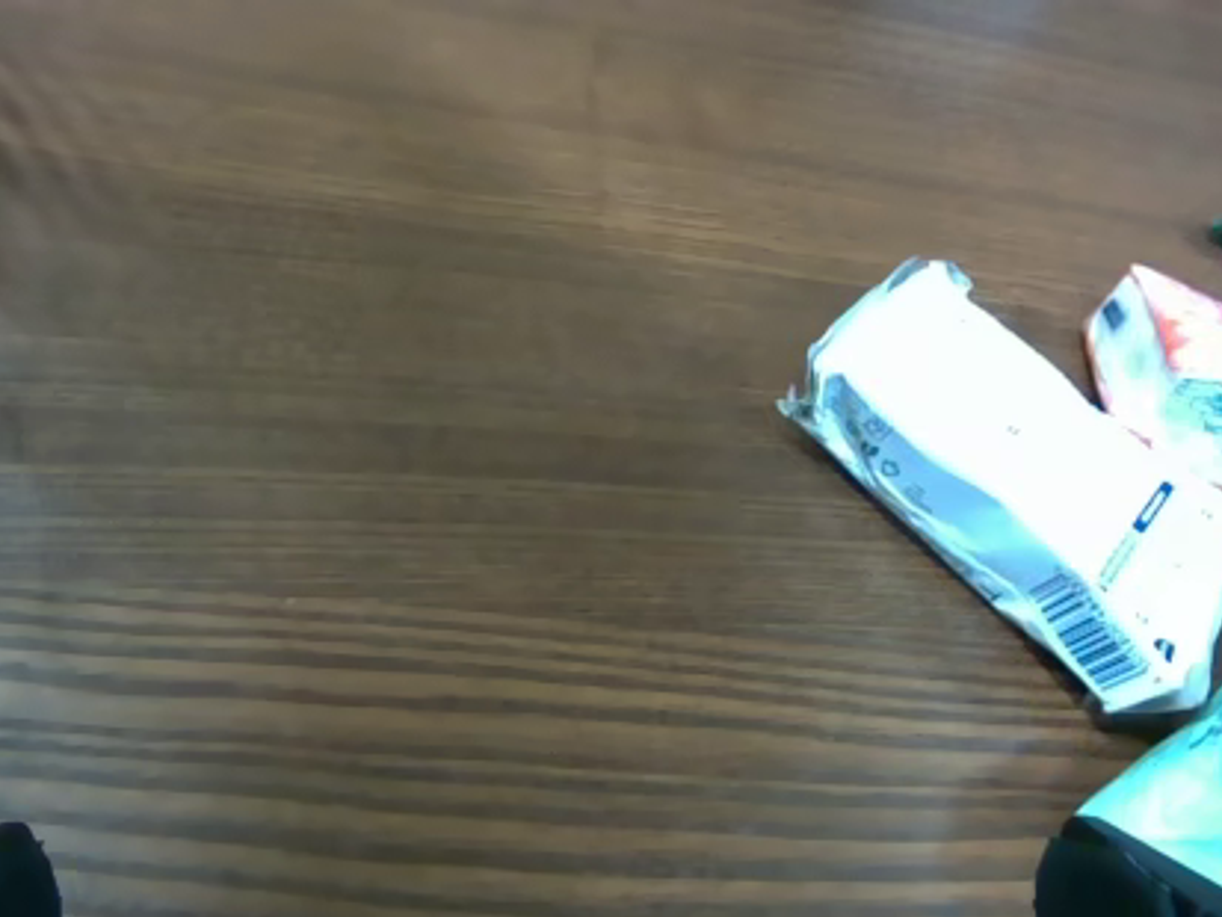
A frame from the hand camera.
- Which way should the printed barcode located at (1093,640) slide to get farther from the centre of the photo, right or left?
= right
- For the printed barcode to come late in a sideways sweep across the picture, which side should the sweep start on, right or left?
= left
- Which side edge of the frame is the white packet located at (1072,522) farthest from: left or right?
= left
